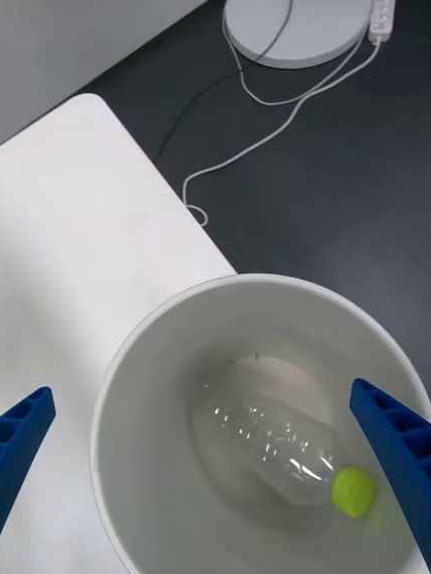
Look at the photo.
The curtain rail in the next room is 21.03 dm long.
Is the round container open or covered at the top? Open
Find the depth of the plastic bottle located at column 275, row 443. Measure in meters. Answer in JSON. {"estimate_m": 0.437}
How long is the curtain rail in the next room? 21.03 dm
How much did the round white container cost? I can't tell its price from the photo.
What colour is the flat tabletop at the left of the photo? White
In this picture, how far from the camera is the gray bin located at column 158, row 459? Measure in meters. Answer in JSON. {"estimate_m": 0.338}
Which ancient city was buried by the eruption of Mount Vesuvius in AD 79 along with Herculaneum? The city of Pompeii was buried by that eruption.
